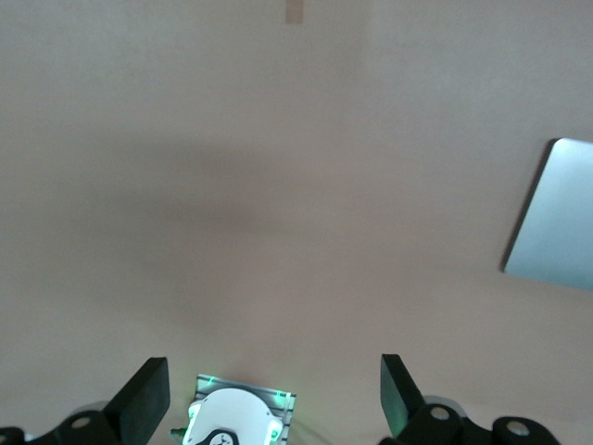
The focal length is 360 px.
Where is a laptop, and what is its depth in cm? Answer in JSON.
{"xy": [554, 215], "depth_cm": 52.0}
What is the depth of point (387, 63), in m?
0.484
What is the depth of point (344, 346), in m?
0.639
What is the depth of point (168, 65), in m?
0.515
